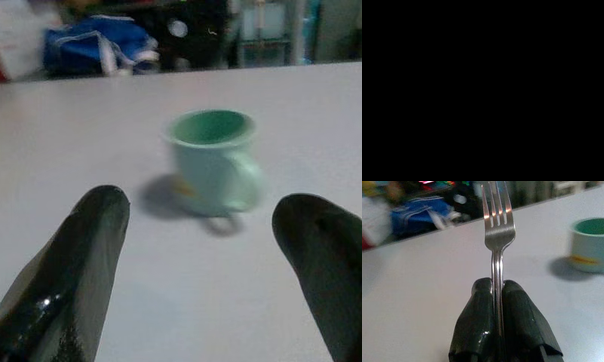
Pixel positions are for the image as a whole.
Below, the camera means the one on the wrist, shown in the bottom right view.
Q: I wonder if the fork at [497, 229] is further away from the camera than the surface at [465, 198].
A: nope
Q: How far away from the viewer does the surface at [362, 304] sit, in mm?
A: 362 millimetres
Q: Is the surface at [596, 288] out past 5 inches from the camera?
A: yep
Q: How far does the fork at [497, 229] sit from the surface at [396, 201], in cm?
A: 110.3 centimetres
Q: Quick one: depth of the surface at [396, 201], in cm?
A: 96.9 centimetres
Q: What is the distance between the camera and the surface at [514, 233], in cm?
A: 11.7 centimetres
